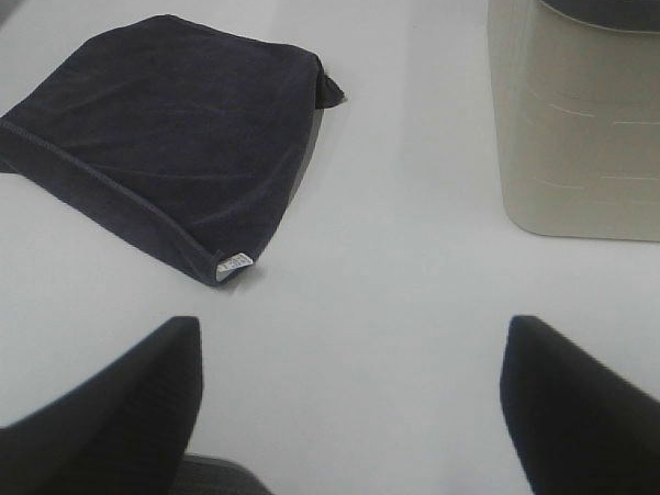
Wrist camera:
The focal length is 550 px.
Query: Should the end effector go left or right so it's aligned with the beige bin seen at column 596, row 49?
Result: right
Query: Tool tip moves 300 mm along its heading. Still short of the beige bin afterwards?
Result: nope
